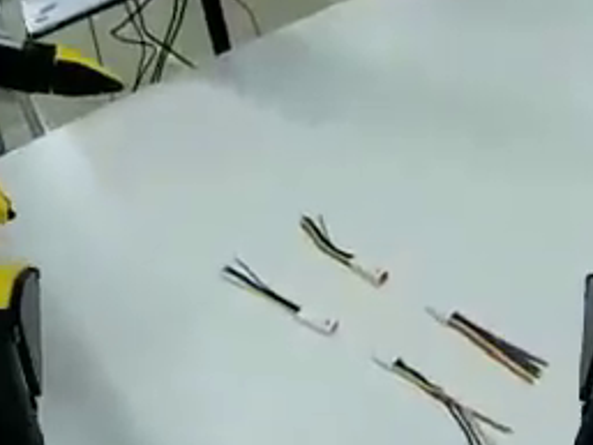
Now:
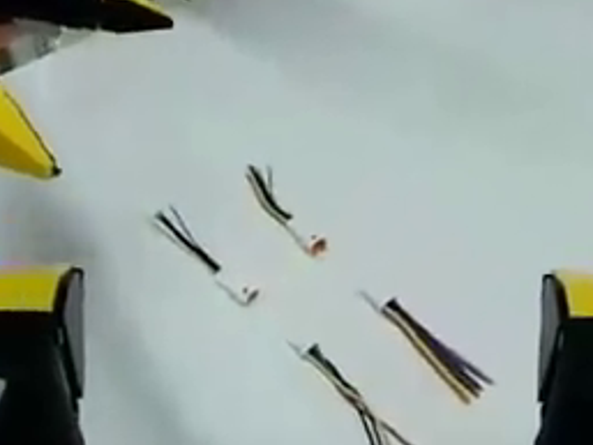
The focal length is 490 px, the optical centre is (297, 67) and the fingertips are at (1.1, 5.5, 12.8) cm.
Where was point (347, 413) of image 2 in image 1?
[436, 407]
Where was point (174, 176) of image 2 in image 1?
[234, 230]
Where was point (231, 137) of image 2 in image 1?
[274, 189]
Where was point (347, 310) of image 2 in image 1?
[418, 326]
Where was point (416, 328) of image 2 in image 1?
[480, 332]
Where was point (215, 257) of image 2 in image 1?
[292, 299]
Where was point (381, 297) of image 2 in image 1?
[445, 311]
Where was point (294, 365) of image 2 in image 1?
[382, 376]
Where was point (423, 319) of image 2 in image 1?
[482, 324]
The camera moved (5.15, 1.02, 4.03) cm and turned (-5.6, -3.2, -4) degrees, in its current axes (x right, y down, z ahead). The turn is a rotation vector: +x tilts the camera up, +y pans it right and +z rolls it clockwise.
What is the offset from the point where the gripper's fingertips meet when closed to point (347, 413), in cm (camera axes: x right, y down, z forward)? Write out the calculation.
In image 1: (436, 407)
Lens distortion: too large to triangulate
Depth by eye ~ 17.5 cm
Right of the camera ~ 2.2 cm
Down from the camera ~ 15.2 cm
Offset = (right, down, depth) - fingertips = (2.2, 15.2, 17.5) - (1.1, 5.5, 12.8) = (1.1, 9.7, 4.7) cm
Would closing now pinch that exact spot? no
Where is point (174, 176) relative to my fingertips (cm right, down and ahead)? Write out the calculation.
In image 1: (234, 230)
Lens distortion: small
Corrected for the turn = (234, 230) rotated by (5.6, 3.2, 4) degrees = (254, 174)
Parallax in x = 254 - 174 = 80 px
Pixels from centre = 254 - 297 = -43 px
Depth = (focal length * move right - pixels from centre * move ahead) / parallax = (490 * 5.15 - (-43) * 4.03) / 80 = (2523.5 - (-173.29)) / 80 = 2696.79 / 80 = 33.7 cm
Right of the camera ~ -8.8 cm
Down from the camera ~ 7.8 cm
Offset = (right, down, depth) - fingertips = (-8.8, 7.8, 33.7) - (1.1, 5.5, 12.8) = (-9.9, 2.3, 20.9) cm
Would closing now pinch that exact spot? no
